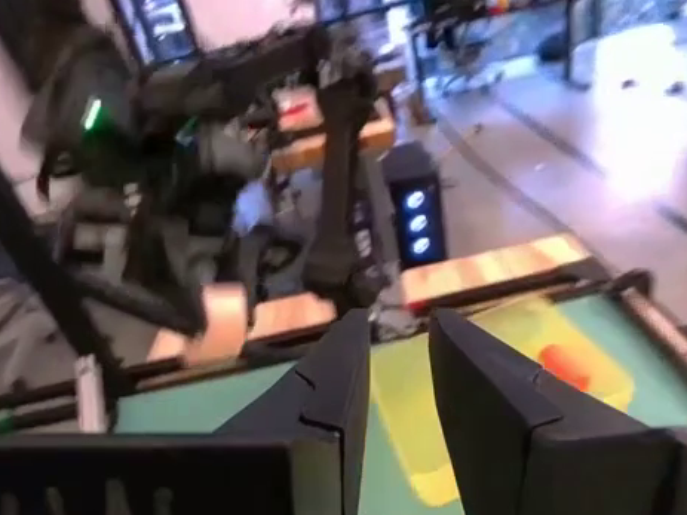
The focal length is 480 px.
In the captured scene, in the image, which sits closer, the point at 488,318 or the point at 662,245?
the point at 488,318

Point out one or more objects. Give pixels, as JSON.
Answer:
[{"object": "table stand cabled equipment racks", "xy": [174, 152]}]

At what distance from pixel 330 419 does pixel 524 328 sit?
0.626 metres

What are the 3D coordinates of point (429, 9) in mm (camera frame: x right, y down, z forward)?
(793, -2275, 4374)

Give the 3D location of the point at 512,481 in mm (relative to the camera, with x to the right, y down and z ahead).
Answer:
(23, 31, 65)

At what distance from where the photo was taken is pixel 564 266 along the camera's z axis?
757 mm

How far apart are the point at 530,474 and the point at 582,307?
70.5 cm

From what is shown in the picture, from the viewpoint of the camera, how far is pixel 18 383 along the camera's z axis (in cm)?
238.9

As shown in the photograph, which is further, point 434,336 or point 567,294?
point 567,294

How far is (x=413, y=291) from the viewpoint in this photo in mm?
808

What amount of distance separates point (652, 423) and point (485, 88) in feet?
16.670

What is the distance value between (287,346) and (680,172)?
112.08 inches

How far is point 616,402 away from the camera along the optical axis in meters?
0.480

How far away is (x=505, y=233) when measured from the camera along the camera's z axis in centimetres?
250.9

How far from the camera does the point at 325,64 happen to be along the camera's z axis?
1.864ft

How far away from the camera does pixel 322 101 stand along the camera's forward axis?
613 millimetres

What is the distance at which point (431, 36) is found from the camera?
4522mm

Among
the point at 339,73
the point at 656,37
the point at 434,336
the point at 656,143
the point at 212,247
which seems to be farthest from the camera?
the point at 656,37
